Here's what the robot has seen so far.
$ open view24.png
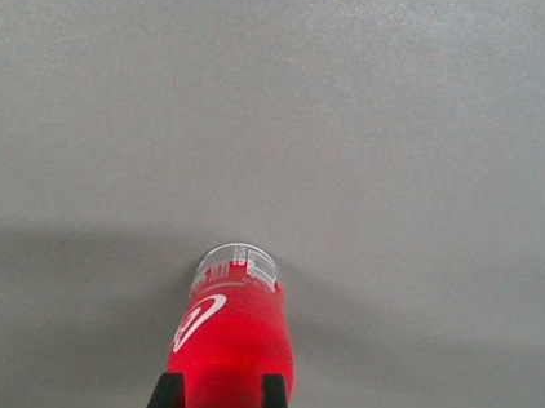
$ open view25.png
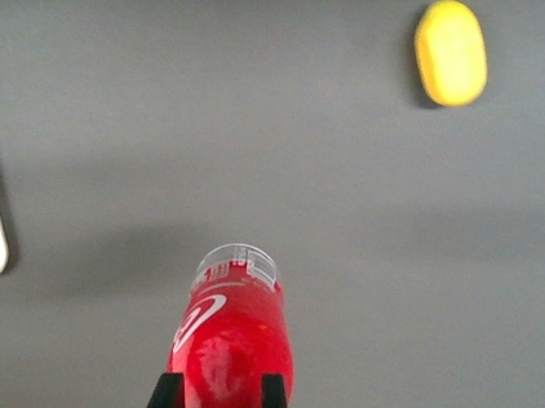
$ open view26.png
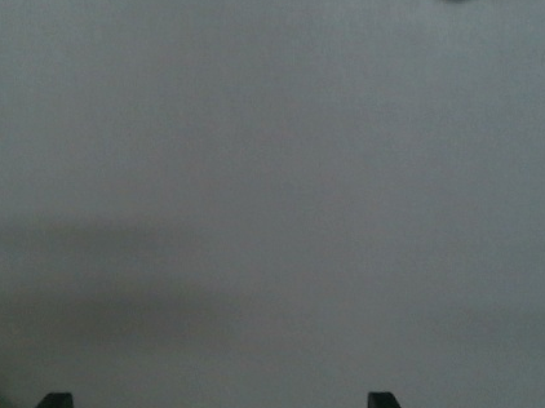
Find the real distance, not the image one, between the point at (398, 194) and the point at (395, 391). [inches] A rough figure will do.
8
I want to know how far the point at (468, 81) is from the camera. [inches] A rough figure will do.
18
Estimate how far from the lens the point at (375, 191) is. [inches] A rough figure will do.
18
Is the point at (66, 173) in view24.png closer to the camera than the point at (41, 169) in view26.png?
yes
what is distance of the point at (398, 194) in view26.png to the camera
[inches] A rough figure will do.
19
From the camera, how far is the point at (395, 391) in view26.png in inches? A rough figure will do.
20
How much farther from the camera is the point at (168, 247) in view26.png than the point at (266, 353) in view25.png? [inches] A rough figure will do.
12
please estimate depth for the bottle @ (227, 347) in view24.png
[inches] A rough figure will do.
7
